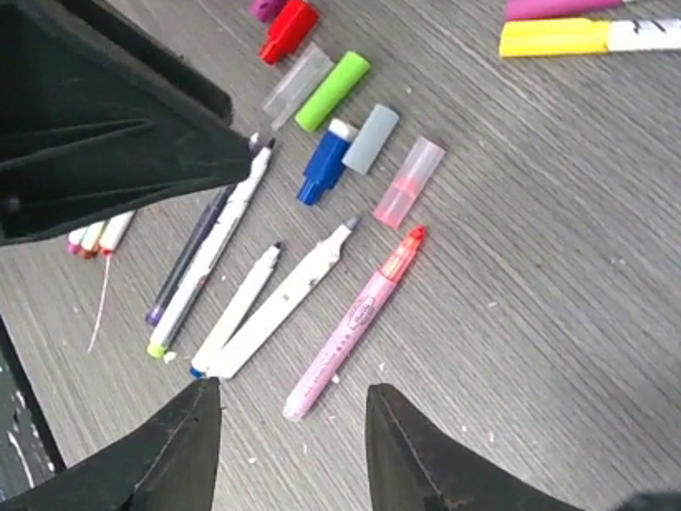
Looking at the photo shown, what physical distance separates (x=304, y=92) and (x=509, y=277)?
0.451ft

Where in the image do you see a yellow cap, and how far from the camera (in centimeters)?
(559, 37), 25.5 centimeters

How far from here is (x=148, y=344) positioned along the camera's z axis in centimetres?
36.6

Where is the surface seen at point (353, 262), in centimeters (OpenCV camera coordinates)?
(0.6, 0.4, 29.9)

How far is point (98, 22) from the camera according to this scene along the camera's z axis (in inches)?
7.84

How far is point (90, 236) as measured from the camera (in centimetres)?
39.3

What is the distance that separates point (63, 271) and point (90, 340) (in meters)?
0.056

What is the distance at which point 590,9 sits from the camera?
0.255 meters

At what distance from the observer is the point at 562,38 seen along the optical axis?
10.00 inches

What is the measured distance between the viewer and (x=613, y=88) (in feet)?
0.823

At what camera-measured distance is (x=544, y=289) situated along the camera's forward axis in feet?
0.829

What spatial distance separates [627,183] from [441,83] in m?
0.089

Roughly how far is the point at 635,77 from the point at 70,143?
7.74 inches

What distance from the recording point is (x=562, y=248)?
0.826ft

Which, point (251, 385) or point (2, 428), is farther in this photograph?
point (2, 428)

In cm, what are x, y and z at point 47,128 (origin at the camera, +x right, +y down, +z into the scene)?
(-7.9, -3.4, 17.5)

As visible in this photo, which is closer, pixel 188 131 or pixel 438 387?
pixel 188 131

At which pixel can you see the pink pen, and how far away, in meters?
(352,329), 0.282 meters

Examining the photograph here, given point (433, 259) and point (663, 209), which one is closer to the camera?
point (663, 209)
